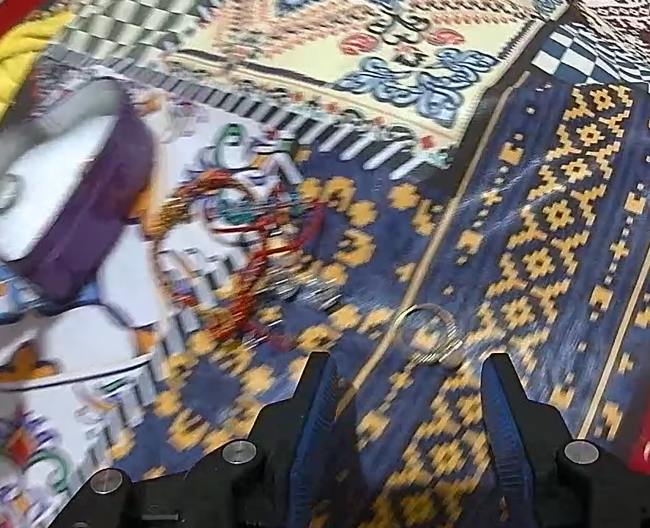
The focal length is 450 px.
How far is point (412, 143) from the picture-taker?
0.509ft

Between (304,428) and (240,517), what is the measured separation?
27 millimetres

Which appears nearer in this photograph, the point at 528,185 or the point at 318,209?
the point at 528,185

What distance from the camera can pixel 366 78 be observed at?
0.170 meters

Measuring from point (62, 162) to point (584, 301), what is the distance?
226mm

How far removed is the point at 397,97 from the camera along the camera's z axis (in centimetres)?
16.1

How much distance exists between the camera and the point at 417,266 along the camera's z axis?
0.504 feet

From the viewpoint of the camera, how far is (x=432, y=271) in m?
0.152

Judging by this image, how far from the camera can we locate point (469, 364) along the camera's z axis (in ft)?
0.459

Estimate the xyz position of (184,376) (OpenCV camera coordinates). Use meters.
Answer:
(-0.050, 0.039, 0.149)

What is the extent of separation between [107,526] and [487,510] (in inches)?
4.12

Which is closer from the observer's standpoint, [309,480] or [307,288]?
[309,480]

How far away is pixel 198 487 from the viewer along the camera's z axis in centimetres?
7.2

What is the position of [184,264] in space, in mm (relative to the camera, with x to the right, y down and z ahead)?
(-55, 0, 172)

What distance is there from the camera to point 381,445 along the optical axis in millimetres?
128

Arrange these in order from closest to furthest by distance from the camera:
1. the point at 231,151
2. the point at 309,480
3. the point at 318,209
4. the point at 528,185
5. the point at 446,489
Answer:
the point at 309,480, the point at 446,489, the point at 528,185, the point at 318,209, the point at 231,151

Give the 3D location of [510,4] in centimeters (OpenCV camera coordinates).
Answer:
(9.1, -13.6, 19.2)

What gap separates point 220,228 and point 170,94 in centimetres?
9.1

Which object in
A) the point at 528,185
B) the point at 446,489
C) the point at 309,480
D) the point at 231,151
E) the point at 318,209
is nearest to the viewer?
the point at 309,480

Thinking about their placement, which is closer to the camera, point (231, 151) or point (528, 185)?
point (528, 185)

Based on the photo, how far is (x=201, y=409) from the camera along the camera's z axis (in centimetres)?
14.2

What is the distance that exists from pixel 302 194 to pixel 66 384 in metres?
0.122
